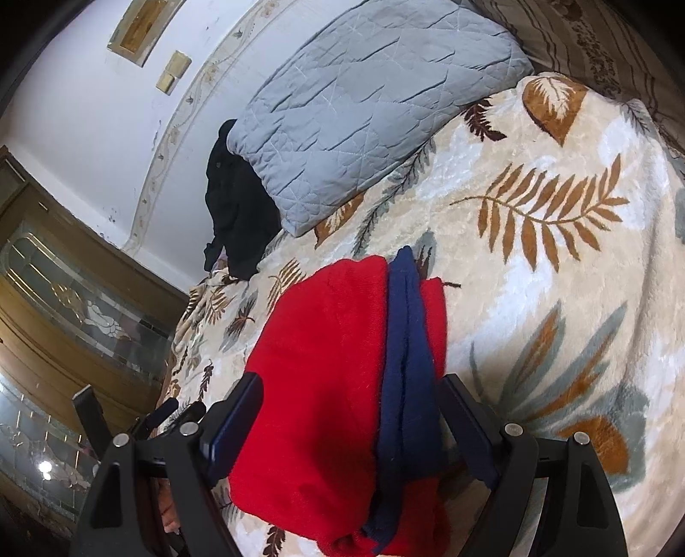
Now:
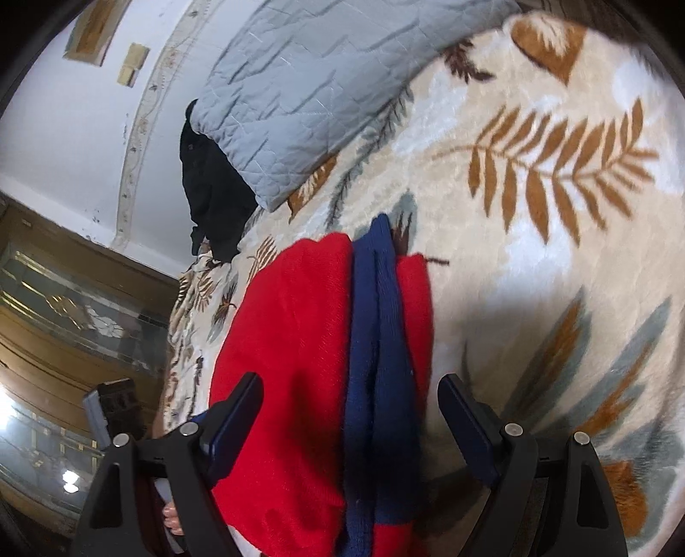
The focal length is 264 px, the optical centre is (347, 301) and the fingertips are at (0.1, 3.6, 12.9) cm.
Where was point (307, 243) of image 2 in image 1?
[349, 262]
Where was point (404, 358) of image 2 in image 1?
[427, 350]
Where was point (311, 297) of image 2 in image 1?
[355, 303]
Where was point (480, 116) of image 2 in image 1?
[490, 171]
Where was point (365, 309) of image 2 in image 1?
[398, 315]
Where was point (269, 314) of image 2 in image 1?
[309, 317]
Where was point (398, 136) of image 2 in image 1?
[421, 182]
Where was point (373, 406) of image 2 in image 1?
[405, 383]
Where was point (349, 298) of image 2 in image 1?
[386, 307]
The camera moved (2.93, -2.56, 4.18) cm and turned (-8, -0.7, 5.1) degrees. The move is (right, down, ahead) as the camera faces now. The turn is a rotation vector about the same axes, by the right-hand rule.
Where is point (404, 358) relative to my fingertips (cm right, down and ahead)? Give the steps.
In image 1: (427, 350)
Lens distortion: small
With the camera's turn undone = (427, 350) rotated by (8, 0.7, -5.1) degrees = (432, 305)
Disparity in y = 305 - 358 = -53 px
Pixels from centre = 305 - 301 = 4 px
Depth = (focal length * move down - pixels from centre * move ahead) / disparity = (264 * (-2.56) - 4 * 4.18) / (-53) = (-675.84 - 16.72) / (-53) = -692.56 / (-53) = 13.1 cm
Right of the camera = (x - centre x) * depth / focal length = (404 - 347) * 13.1 / 264 = 2.8 cm
Down from the camera = (y - centre y) * depth / focal length = (358 - 301) * 13.1 / 264 = 2.8 cm
From the fingertips = (right, down, depth) - fingertips = (2.8, 2.8, 13.1) - (0.1, 3.6, 12.9) = (2.7, -0.8, 0.2) cm
Between the fingers? maybe
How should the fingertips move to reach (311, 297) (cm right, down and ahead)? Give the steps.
In image 1: (355, 303)
Lens distortion: small
With the camera's turn undone = (355, 303) rotated by (8, 0.7, -5.1) degrees = (357, 265)
Disparity in x = 357 - 311 = 46 px
Pixels from centre = 357 - 347 = 10 px
Depth = (focal length * move right - pixels from centre * move ahead) / disparity = (264 * 2.93 - 10 * 4.18) / 46 = (773.52 - 41.8) / 46 = 731.72 / 46 = 15.9 cm
Right of the camera = (x - centre x) * depth / focal length = (311 - 347) * 15.9 / 264 = -2.2 cm
Down from the camera = (y - centre y) * depth / focal length = (297 - 301) * 15.9 / 264 = -0.2 cm
From the fingertips = (right, down, depth) - fingertips = (-2.2, -0.2, 15.9) - (0.1, 3.6, 12.9) = (-2.3, -3.8, 3.0) cm
Between the fingers? no
